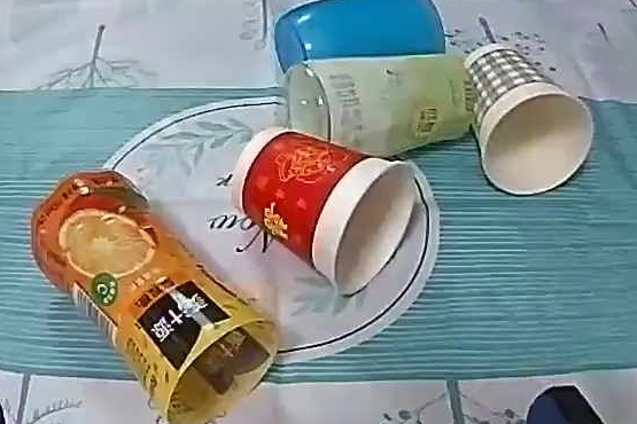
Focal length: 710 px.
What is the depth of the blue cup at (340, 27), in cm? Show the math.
Actual size ≈ 11.3 cm
Edge pixels: (274, 36), (440, 16)
Size in the image = √((440 - 274)² + (36 - 16)²) = 167 px
Depth = focal length · actual size / size in the image = 710 · 11.3 / 167 = 48.0 cm
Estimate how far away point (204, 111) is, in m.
0.467
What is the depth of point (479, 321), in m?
0.352
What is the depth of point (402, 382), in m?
0.326
